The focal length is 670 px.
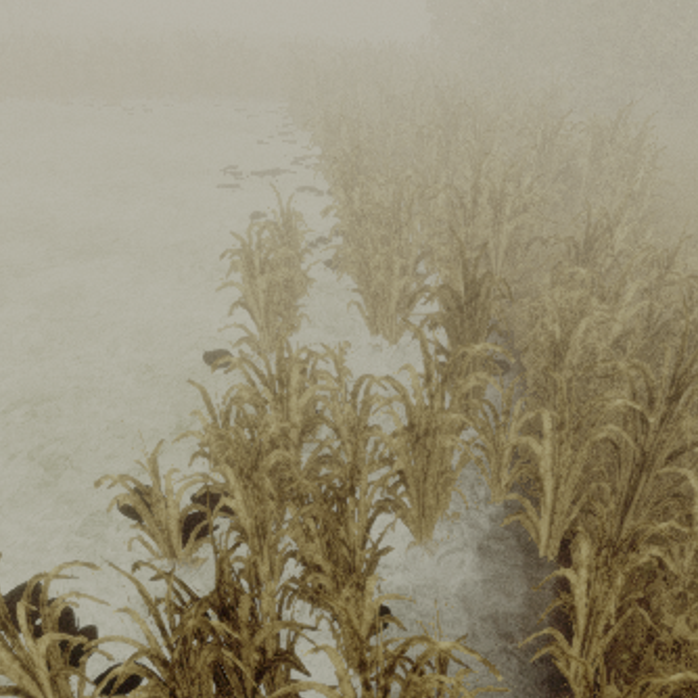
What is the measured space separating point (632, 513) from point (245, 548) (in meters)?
3.23

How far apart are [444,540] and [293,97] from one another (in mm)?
16917

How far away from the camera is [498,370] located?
21.2 ft

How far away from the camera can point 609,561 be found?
383 cm

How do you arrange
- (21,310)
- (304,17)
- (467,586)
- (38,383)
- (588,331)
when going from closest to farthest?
(467,586) < (588,331) < (38,383) < (21,310) < (304,17)

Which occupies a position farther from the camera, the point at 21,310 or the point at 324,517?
the point at 21,310

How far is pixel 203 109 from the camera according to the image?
921 inches

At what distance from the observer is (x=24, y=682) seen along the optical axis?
3.68 m

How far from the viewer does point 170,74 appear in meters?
26.4

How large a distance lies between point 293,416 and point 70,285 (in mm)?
7110

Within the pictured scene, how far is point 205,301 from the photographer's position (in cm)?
1062

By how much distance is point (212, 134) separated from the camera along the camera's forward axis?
67.1 ft

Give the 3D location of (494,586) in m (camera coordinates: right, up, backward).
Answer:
(1.14, -1.89, -5.14)

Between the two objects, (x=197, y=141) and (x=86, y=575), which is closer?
(x=86, y=575)

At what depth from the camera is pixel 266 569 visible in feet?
12.3

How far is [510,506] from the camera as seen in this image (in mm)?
5948

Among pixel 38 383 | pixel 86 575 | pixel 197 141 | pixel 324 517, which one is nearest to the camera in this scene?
pixel 324 517

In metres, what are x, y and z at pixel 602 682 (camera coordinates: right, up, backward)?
(1.07, -1.42, -2.73)

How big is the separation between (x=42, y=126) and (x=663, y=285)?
1942 centimetres

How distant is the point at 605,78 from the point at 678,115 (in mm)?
2874

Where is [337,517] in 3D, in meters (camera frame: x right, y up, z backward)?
(-0.09, -1.20, -4.61)

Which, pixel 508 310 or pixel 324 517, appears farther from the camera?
pixel 508 310
